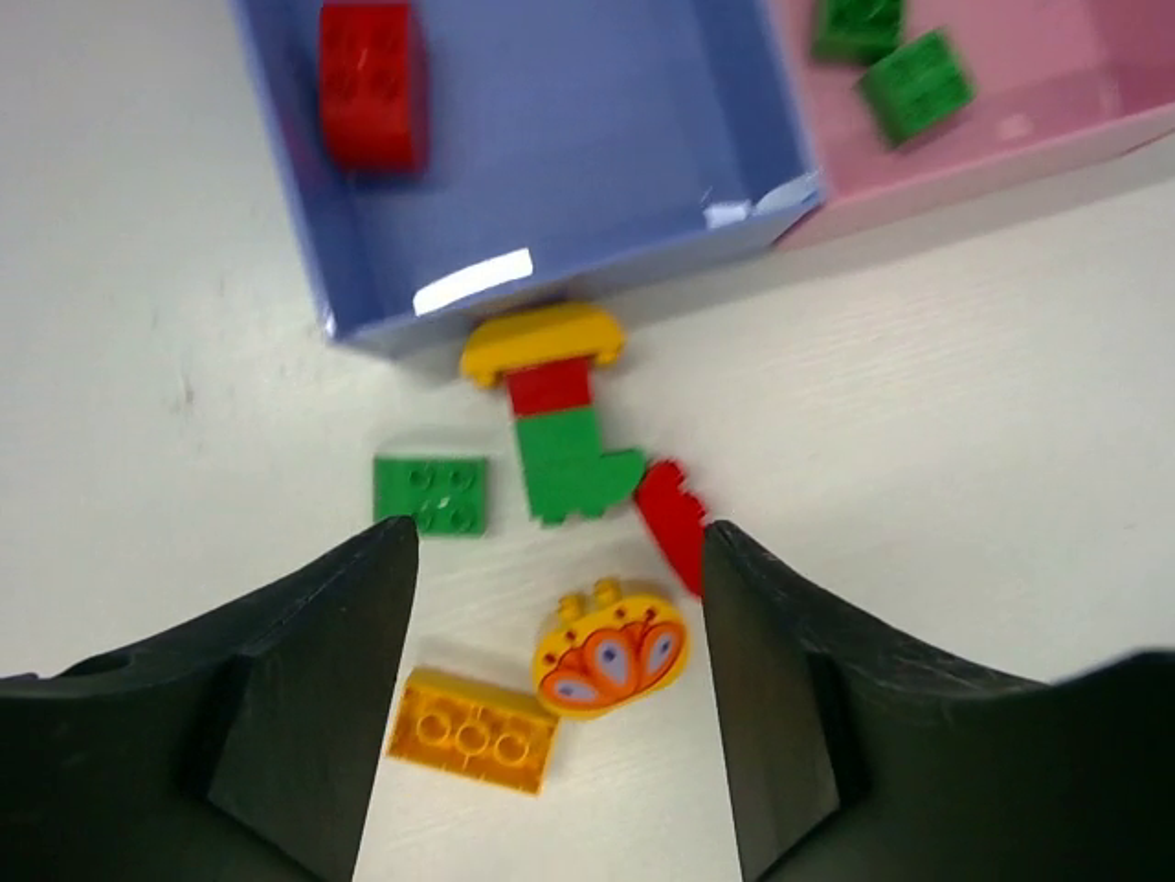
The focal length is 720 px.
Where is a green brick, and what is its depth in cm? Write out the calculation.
Pixel: (915, 87)
Edges: (897, 52), (936, 123)
Span in the image = √((936 - 897)² + (123 - 52)²) = 81 px
Physical span ≈ 3.1 cm
Distance from the camera = focal length · physical span / span in the image = 720 · 3.1 / 81 = 27.6 cm
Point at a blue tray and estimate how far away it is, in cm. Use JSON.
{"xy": [617, 138], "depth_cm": 29.7}
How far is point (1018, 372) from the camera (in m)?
0.31
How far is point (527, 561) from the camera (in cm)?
30.3
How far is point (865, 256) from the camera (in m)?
0.30
